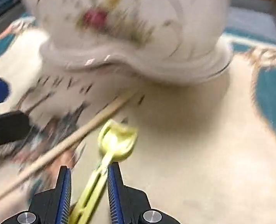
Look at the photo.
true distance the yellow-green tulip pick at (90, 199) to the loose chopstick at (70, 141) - 5.1 cm
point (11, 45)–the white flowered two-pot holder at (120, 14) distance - 20.0 cm
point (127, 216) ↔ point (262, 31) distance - 140.8 cm
